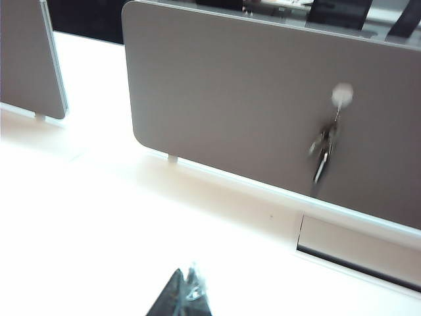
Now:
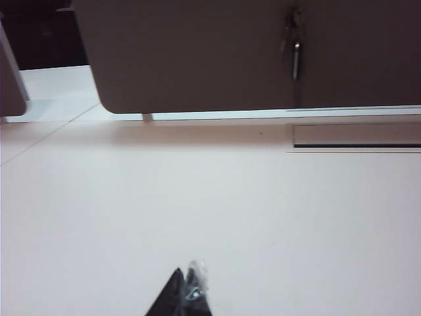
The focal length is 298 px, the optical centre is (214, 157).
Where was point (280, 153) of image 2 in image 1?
[281, 253]
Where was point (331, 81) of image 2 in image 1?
[349, 190]
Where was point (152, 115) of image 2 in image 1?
[178, 159]
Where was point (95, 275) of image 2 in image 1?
out of view
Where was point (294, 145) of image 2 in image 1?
[298, 246]
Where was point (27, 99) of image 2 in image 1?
[67, 106]
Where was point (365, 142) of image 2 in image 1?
[360, 264]
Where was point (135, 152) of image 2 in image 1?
[154, 206]
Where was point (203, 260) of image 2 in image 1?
out of view
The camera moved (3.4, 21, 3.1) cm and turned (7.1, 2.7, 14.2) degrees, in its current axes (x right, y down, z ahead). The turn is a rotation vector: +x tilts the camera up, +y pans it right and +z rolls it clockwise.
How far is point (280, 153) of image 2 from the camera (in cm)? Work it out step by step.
Match in image 1: (281, 253)
Lens distortion: small
Without the rotation = (281, 253) rotated by (-7.1, -2.7, -14.2) degrees = (296, 275)
Shift in y = 275 - 153 = 122 px
Pixels from centre = 275 - 157 = 118 px
Depth = (focal length × move down - pixels from centre × move ahead) / shift = (298 × 21 - 118 × 3.1) / 122 = (6258 - 365.8) / 122 = 5892.2 / 122 = 48.3 cm
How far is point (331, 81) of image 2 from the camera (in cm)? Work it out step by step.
Match in image 1: (349, 190)
Lens distortion: small
Without the rotation = (349, 190) rotated by (-7.1, -2.7, -14.2) degrees = (343, 194)
Shift in y = 194 - 81 = 113 px
Pixels from centre = 194 - 157 = 37 px
Depth = (focal length × move down - pixels from centre × move ahead) / shift = (298 × 21 - 37 × 3.1) / 113 = (6258 - 114.7) / 113 = 6143.3 / 113 = 54.4 cm
